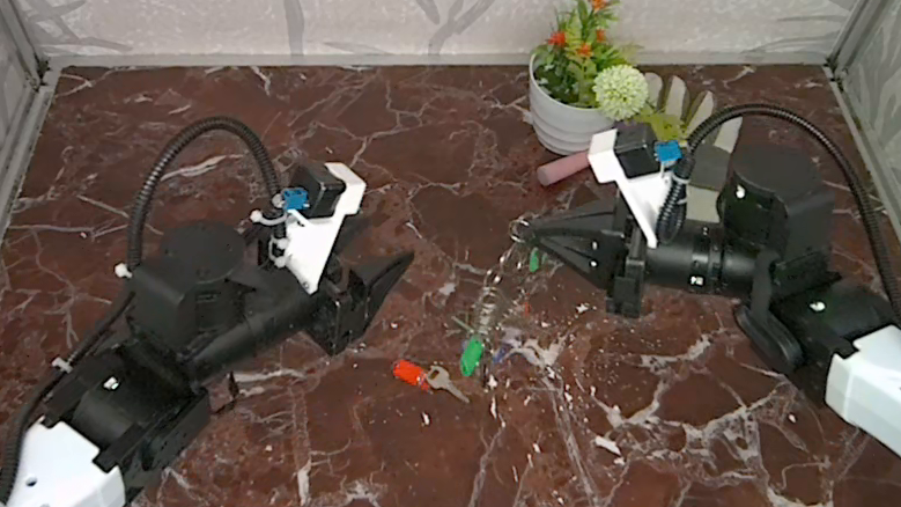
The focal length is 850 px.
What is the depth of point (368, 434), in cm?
89.4
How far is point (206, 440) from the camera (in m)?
0.889
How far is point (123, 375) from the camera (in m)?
0.557
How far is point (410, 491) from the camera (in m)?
0.857
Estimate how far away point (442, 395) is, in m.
0.918
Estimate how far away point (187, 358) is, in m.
0.551
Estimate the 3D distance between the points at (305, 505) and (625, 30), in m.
0.789
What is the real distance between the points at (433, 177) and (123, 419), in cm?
62.9
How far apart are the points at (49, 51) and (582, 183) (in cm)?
79.8
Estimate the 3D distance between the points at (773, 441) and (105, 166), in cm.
86.3
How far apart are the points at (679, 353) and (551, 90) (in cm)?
35.2
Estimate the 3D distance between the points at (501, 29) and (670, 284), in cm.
64.2
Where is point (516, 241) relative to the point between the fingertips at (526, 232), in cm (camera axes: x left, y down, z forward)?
0.8, 0.9, 1.0
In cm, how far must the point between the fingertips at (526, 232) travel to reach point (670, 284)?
12.2
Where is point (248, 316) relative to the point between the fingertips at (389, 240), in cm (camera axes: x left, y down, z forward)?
9.9, 4.1, -10.9
